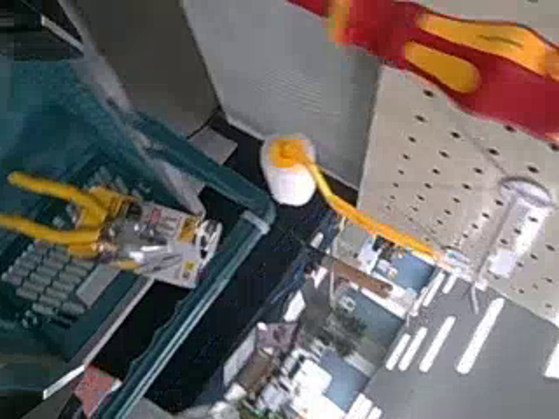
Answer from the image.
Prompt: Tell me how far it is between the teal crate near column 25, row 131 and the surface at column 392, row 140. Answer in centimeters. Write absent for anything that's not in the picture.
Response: 34.0 cm

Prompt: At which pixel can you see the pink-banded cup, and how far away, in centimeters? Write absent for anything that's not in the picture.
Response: absent

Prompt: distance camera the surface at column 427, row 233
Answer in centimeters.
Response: 45.3 cm

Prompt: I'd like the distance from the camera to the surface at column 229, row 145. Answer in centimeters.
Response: 69.3 cm

